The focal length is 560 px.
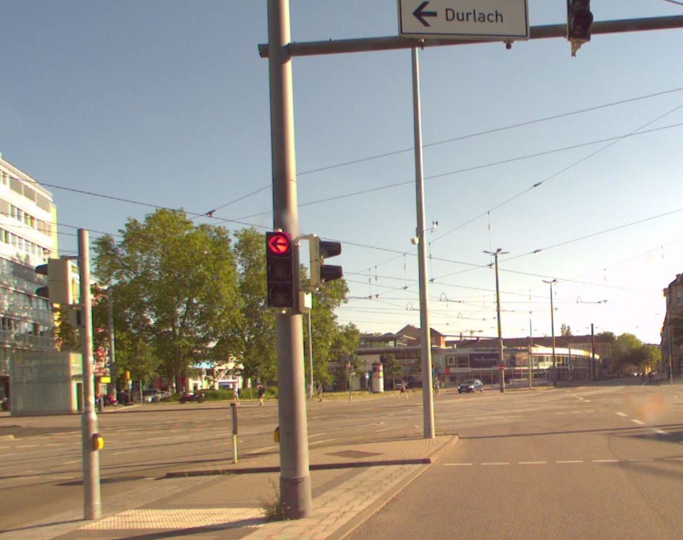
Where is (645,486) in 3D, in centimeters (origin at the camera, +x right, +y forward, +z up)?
(407, 662, -286)

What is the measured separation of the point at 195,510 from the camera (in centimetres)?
760

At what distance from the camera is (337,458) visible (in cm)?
1059

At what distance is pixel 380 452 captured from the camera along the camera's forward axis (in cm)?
1106

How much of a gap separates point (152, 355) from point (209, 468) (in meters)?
58.4

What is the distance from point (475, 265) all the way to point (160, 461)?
11270 millimetres

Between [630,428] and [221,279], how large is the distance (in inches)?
2016

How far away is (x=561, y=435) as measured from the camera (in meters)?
13.5

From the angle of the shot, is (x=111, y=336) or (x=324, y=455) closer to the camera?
(x=324, y=455)

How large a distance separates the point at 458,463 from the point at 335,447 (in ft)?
11.6

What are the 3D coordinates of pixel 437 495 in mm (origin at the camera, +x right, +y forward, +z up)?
(1209, 7046, -2883)

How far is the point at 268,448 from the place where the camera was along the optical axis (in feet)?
47.0

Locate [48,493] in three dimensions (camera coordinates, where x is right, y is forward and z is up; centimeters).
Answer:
(-435, 1001, -350)

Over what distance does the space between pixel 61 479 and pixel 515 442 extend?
29.0ft

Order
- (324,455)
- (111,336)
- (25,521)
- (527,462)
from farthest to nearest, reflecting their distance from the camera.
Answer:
1. (111,336)
2. (324,455)
3. (527,462)
4. (25,521)

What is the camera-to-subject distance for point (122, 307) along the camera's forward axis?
63272 mm

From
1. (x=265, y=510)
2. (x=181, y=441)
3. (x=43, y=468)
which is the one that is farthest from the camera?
(x=181, y=441)

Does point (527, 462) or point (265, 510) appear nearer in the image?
point (265, 510)

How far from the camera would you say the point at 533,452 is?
10.6 meters

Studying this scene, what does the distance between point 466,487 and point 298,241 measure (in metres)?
3.89

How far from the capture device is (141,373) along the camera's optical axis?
57.6 metres

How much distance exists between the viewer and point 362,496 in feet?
24.0

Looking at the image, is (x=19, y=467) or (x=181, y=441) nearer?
(x=19, y=467)
